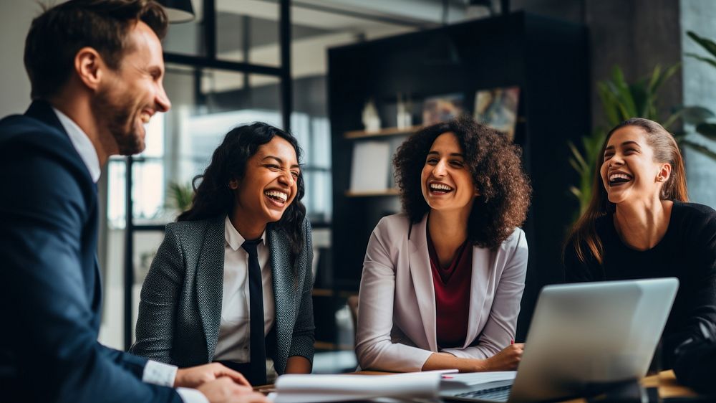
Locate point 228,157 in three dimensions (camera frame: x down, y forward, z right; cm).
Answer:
(-13, 221, -38)

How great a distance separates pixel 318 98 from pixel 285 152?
443 centimetres

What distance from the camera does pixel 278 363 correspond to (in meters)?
2.09

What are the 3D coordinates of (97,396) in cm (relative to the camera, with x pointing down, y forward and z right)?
(29, 111, -39)

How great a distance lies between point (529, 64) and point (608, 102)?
0.71 meters

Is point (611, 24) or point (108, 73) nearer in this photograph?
point (108, 73)

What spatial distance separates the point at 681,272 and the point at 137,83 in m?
1.54

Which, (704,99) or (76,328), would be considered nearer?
(76,328)

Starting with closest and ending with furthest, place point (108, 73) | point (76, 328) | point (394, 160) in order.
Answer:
1. point (76, 328)
2. point (108, 73)
3. point (394, 160)

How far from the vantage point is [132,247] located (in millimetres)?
4574

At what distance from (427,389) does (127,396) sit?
0.46 metres

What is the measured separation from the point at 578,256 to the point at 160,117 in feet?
11.0

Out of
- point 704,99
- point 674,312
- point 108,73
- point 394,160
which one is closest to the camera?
point 108,73

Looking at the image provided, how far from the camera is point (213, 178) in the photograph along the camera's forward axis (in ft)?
7.32

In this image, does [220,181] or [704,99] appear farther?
[704,99]

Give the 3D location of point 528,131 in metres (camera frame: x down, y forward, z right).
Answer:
(-0.46, 4.93, 1.12)

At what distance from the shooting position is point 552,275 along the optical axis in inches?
199

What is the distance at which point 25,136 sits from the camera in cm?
117

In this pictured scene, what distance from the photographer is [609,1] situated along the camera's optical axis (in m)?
5.33

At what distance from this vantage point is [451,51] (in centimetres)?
537

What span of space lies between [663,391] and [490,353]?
2.38 feet

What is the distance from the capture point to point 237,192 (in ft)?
7.28

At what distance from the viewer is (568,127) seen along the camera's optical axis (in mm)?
5227
